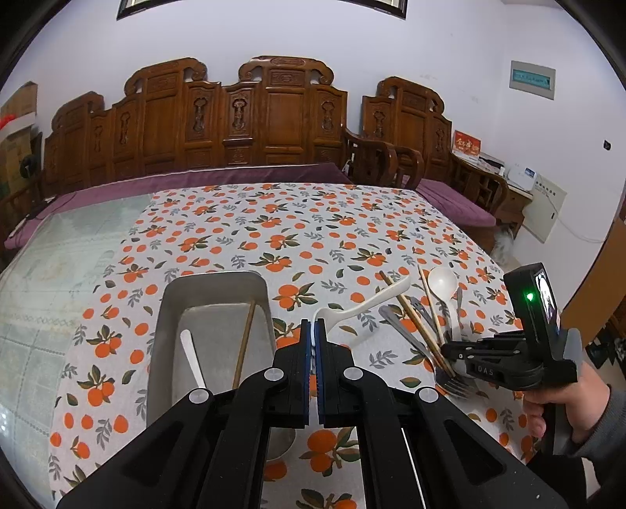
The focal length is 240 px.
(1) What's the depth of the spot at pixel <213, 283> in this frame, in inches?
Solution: 11 inches.
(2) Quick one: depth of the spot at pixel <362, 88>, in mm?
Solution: 1122 millimeters.
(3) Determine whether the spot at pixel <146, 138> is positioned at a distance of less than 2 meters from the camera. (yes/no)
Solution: Yes.
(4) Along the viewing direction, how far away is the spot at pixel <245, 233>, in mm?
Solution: 440 millimeters.
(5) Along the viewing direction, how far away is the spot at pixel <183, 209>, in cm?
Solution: 50 centimeters.
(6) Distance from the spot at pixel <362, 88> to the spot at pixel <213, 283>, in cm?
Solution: 143 centimeters.
